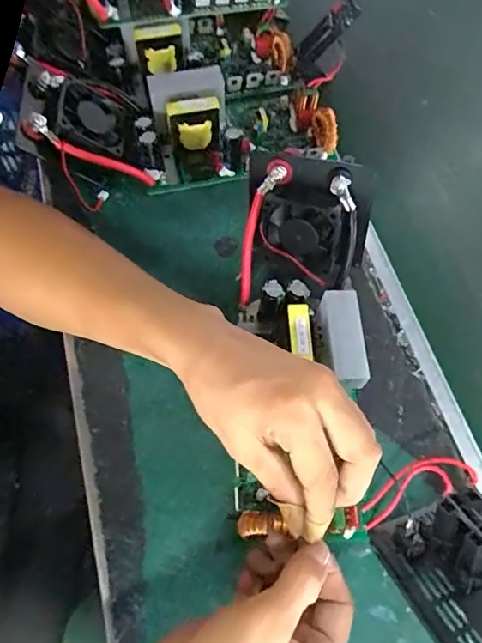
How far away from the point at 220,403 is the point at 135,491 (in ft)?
0.412

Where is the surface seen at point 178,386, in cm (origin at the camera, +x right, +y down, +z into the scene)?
(-5.0, 5.3, 39.9)

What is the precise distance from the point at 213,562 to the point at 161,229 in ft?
0.945

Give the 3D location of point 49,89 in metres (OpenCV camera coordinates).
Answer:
(-0.171, -0.207, 0.447)

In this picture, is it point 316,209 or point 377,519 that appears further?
point 316,209

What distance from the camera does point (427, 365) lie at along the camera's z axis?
1.339ft

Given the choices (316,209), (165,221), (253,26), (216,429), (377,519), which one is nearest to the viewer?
(216,429)

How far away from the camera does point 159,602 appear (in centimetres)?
32.6

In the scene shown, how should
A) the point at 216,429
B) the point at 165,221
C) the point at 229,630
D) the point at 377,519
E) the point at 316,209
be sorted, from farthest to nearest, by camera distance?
the point at 165,221, the point at 316,209, the point at 377,519, the point at 216,429, the point at 229,630

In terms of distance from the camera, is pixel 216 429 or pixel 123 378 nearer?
pixel 216 429

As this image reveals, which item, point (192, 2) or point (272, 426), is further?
point (192, 2)

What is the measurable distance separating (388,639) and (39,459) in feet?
1.160

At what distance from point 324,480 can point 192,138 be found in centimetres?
35.2

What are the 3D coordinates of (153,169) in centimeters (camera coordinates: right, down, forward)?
(-8.5, -14.7, 48.2)

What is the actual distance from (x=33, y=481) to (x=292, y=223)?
1.156ft

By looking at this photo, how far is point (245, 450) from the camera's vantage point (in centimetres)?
28.0

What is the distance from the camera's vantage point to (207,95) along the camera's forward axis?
18.30 inches

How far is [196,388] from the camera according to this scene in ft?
0.958

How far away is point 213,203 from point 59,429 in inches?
10.94

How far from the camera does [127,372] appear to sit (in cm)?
39.5

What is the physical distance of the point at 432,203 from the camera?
112.2cm

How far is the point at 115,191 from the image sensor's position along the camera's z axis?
0.473m

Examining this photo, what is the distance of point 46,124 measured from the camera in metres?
0.428
